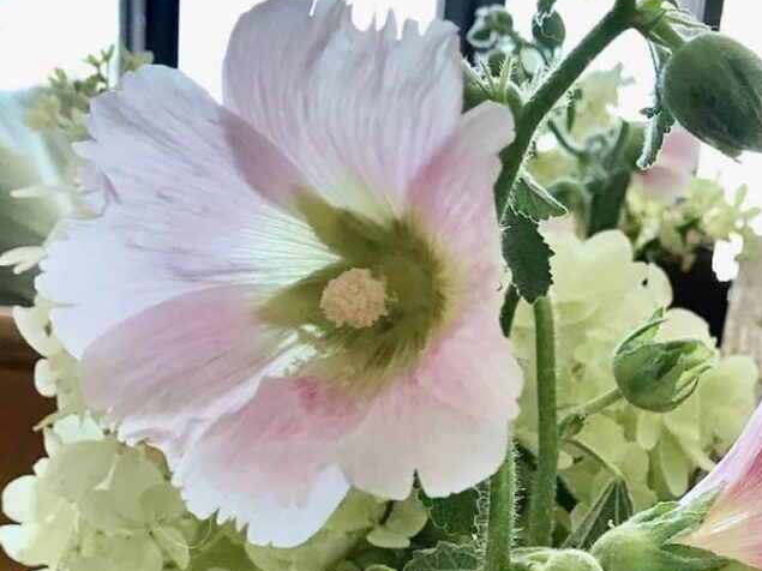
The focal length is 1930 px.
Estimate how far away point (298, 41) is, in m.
0.30
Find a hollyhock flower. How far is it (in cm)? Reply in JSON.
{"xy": [295, 271], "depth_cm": 33.5}
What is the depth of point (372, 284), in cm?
32.8
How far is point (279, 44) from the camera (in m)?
0.30
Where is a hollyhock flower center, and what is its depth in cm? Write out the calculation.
Position in the image: (365, 299)
Opposite edges: (313, 374), (417, 220)
Span in the image = sqrt((417 - 313)^2 + (374 - 220)^2) = 186 px
Actual span ≈ 3.2 cm
Distance = focal length * actual span / span in the image = 1930 * 3.2 / 186 = 33.2 cm
